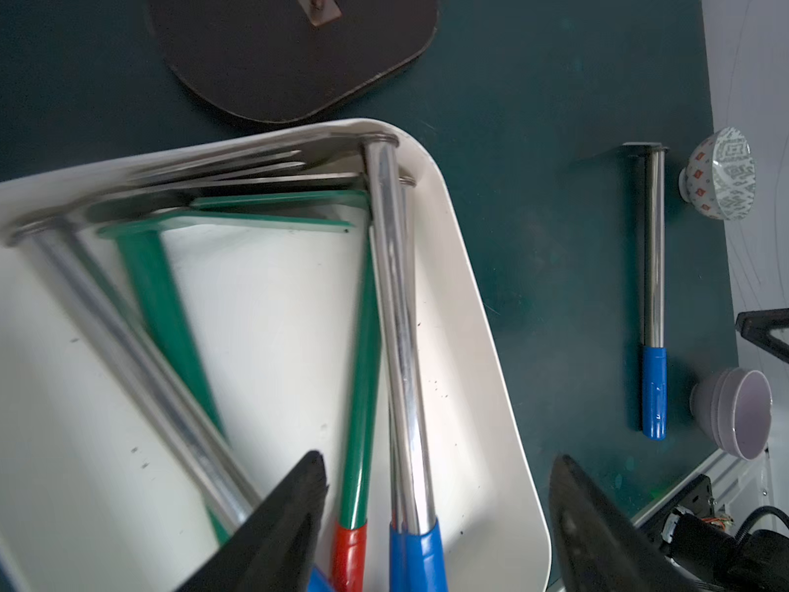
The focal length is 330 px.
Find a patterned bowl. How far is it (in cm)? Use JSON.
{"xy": [716, 179], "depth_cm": 41.6}
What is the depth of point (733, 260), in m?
0.543
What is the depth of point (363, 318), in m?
0.257
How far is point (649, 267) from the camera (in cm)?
41.5
